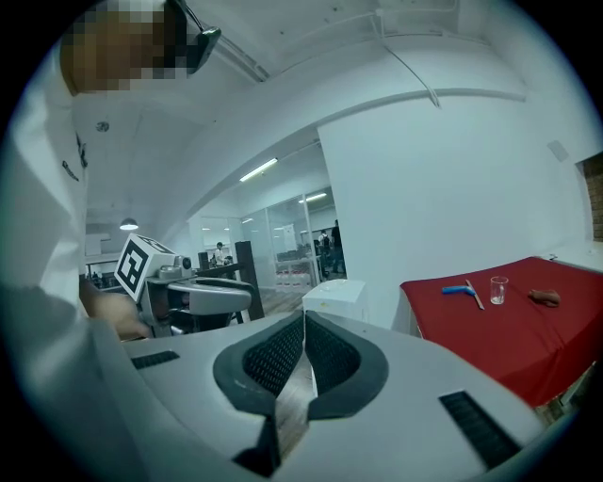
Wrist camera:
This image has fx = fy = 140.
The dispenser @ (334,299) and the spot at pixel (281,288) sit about 314 centimeters from each other.
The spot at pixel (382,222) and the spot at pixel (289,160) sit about 326 centimeters from each other.
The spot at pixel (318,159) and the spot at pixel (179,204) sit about 334 centimeters from each other.
